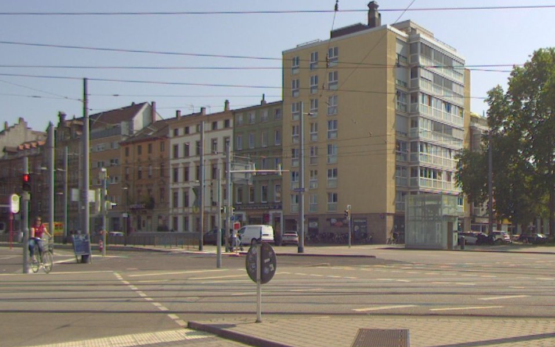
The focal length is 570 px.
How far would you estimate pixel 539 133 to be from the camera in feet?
180

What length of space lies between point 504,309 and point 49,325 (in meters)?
7.15

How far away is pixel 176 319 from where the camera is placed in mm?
8902

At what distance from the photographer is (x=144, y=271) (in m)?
18.1

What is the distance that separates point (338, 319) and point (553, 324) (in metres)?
2.89

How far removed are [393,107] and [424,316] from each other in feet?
186

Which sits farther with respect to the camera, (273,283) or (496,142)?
(496,142)

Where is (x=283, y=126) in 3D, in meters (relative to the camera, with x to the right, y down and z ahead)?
(0.84, -5.55, 71.71)

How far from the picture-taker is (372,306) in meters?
9.81

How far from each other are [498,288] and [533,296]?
5.53 feet

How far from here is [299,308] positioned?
9.77 metres

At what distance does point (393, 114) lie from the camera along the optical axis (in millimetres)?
62854

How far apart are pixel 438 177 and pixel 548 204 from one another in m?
13.4

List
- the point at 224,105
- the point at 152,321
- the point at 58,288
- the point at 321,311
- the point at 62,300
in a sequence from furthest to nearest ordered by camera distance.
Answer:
the point at 224,105 > the point at 58,288 > the point at 62,300 > the point at 321,311 > the point at 152,321

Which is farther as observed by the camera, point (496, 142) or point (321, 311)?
point (496, 142)

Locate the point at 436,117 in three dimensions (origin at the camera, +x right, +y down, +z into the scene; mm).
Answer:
(18795, -6523, 66726)

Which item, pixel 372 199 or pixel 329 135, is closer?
pixel 372 199

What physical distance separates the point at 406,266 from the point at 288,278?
626 centimetres

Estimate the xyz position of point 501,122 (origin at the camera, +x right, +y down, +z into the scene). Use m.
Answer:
(24.87, -5.57, 61.62)

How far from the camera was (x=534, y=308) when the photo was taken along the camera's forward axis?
30.1ft

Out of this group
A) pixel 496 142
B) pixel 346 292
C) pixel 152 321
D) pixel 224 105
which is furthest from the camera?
pixel 224 105

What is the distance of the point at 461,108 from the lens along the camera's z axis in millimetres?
74883

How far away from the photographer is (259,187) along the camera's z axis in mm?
74647
